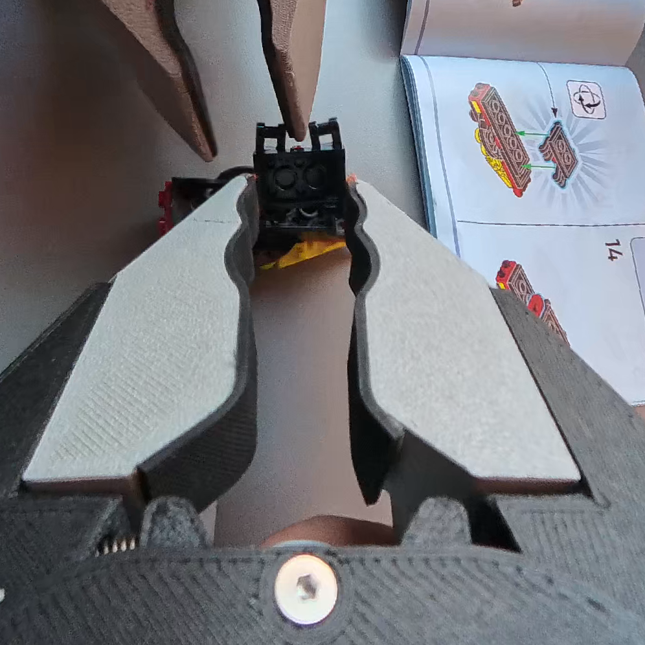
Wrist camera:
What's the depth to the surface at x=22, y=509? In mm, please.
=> The camera is 64 mm from the surface at x=22, y=509.
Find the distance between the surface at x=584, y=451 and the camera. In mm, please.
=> Estimated at 73 mm.
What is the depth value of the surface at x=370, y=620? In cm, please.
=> Depth: 5.4 cm.
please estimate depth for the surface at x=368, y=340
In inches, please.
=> 3.4 in or so.
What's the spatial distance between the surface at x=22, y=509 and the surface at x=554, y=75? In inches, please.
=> I'd say 8.7 in.
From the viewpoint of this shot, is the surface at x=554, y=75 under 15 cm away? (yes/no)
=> No
